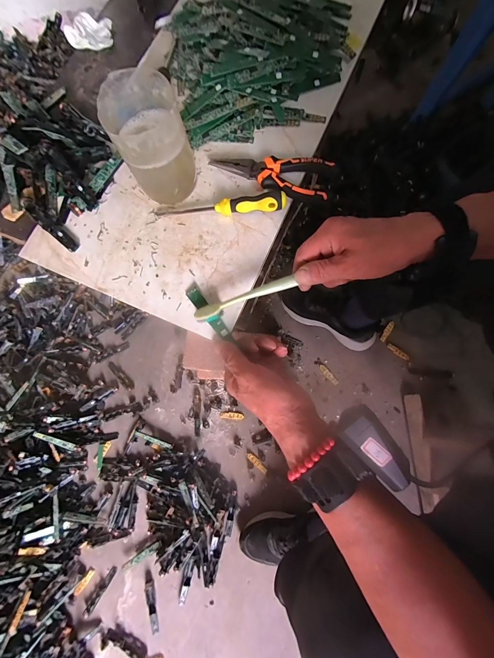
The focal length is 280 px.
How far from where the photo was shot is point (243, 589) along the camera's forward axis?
608 millimetres

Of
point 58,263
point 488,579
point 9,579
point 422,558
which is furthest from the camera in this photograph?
point 9,579

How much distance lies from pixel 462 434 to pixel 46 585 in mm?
961

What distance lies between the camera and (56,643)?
576 mm

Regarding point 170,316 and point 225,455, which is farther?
point 225,455

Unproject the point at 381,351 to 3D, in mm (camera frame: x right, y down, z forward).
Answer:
(340, 58, 708)

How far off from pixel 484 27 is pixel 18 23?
47.90 inches

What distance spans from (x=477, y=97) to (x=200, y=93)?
0.75m

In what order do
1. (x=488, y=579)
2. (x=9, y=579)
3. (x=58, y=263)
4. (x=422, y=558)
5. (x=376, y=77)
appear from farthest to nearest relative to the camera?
(x=376, y=77)
(x=9, y=579)
(x=58, y=263)
(x=488, y=579)
(x=422, y=558)

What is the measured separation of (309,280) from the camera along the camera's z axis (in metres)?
0.29

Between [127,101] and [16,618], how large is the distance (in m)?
0.93

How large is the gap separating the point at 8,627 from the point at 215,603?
1.339ft

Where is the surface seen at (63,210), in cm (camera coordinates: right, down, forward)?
(-23.6, -15.2, 35.9)

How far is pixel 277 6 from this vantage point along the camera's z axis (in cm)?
36.1

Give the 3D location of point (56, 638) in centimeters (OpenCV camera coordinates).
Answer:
(-39.6, 64.5, 58.0)

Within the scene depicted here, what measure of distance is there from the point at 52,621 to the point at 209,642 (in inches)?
13.11

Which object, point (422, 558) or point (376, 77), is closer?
point (422, 558)

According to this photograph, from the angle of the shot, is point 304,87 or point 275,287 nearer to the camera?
point 275,287

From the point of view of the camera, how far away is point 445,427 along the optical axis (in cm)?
63.4

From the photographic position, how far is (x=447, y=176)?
2.145 ft

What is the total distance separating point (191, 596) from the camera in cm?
60.6

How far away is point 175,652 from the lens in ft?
1.93

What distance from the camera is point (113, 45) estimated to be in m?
0.43
